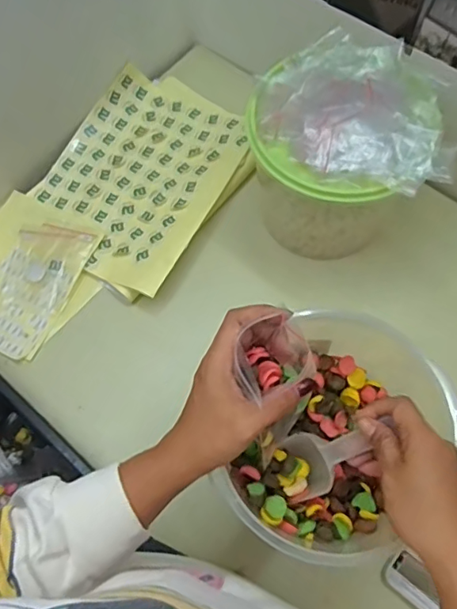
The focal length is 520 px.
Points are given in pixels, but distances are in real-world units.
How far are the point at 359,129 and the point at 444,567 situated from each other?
1.311 feet

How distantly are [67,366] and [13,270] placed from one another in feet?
0.54

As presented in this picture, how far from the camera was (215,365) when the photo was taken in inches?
15.44

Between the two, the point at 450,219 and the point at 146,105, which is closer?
the point at 450,219

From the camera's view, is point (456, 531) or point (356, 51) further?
point (356, 51)

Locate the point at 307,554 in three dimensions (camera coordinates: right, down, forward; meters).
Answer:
(0.070, 0.222, 0.468)

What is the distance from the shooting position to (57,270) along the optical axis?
0.72 meters

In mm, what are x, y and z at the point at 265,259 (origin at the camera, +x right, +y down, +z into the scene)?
(51, -63, 723)

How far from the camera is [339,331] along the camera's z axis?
1.953 ft

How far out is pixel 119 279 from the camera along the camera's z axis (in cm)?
70.3

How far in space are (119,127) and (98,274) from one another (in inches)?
9.93

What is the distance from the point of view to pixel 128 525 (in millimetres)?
389

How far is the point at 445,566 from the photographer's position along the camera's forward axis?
336mm

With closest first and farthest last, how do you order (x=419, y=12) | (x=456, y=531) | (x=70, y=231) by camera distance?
(x=456, y=531) < (x=419, y=12) < (x=70, y=231)

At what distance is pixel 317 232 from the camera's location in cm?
65.9

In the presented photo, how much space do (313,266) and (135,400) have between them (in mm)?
298

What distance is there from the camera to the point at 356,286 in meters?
0.70

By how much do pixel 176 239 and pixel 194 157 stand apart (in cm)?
14.7

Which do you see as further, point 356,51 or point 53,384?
point 53,384

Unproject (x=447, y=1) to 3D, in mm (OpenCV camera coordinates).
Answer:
(229, -317, 542)

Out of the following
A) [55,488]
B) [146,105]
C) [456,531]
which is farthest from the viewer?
[146,105]

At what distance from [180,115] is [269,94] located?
0.868ft

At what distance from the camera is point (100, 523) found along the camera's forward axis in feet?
1.25
